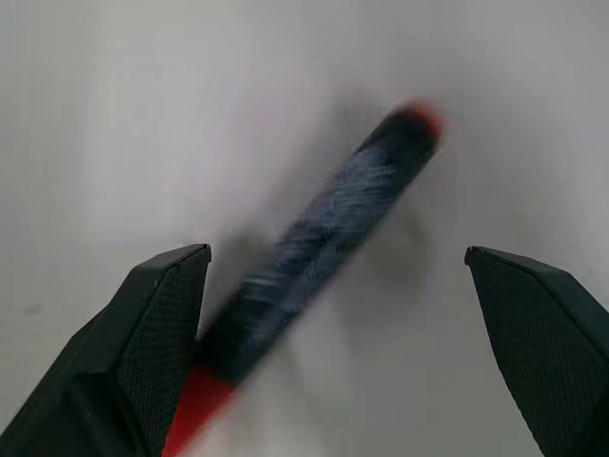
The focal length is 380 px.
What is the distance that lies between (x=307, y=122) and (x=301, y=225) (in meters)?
0.042

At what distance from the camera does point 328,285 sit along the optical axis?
112 millimetres

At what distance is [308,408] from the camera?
104mm

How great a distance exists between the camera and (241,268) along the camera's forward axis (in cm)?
11.3

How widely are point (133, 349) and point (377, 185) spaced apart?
70 mm

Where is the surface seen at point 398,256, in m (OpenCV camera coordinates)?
(0.029, 0.009, 0.112)

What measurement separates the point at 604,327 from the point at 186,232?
0.101m

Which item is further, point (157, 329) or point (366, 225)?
point (366, 225)

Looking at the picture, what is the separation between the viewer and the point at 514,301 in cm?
7.9

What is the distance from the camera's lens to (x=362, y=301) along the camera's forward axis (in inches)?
4.35

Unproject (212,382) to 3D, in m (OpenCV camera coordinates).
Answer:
(-0.021, 0.038, 0.092)

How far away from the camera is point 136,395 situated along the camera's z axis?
0.059m

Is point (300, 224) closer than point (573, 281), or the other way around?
point (573, 281)

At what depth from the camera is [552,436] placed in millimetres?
66

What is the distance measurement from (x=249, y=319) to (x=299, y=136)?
6.1 centimetres

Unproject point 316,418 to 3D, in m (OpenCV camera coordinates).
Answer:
(0.005, 0.053, 0.103)

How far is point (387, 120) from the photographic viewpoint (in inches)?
4.27

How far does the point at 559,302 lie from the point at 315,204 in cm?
5.9

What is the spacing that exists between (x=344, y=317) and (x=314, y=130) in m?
0.060

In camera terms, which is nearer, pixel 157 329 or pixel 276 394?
pixel 157 329

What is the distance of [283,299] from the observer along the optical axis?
0.095 meters
